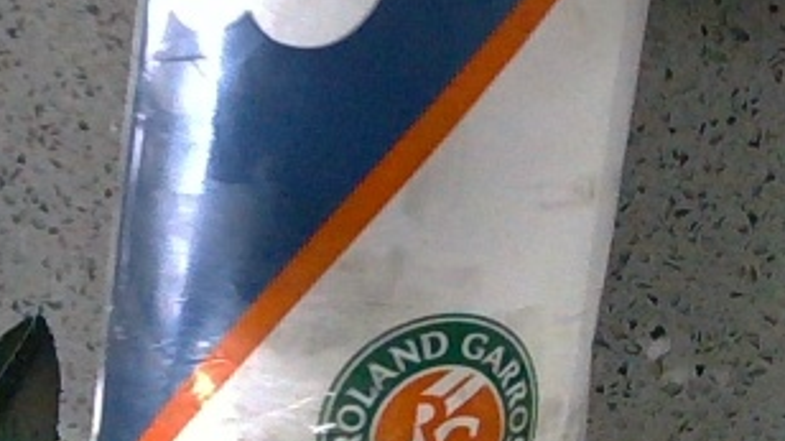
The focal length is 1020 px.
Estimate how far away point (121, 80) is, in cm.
20.2
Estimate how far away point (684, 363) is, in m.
0.180
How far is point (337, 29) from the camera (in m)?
0.111
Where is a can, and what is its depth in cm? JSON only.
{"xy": [383, 217], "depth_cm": 11.3}
